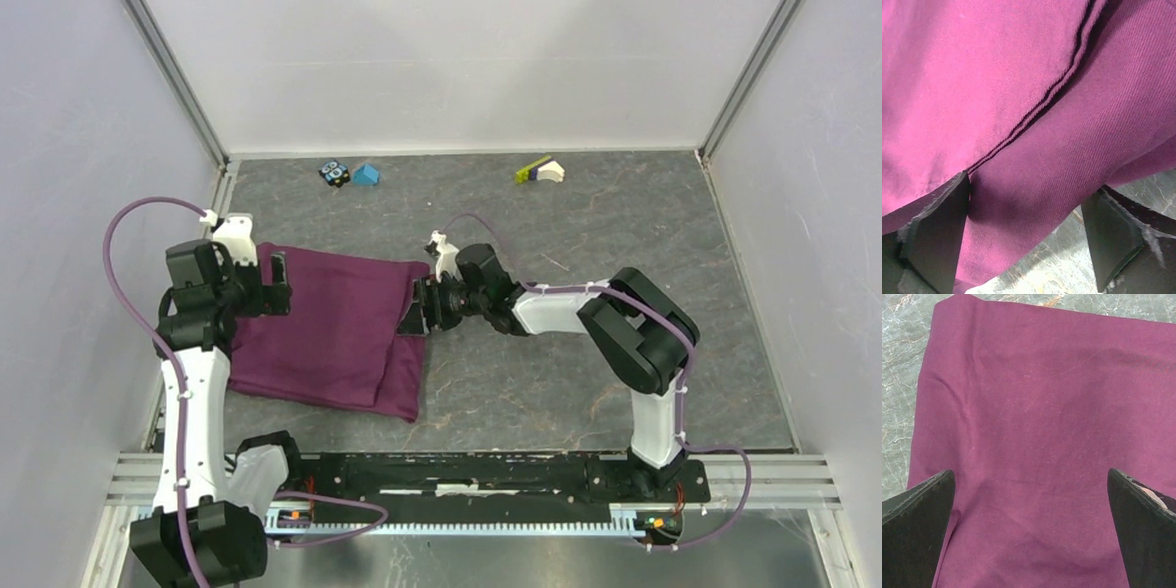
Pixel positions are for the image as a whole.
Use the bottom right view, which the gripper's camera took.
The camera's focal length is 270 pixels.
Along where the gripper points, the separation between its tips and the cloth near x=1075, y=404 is 12 cm.
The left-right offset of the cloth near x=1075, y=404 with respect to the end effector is 5 cm right.
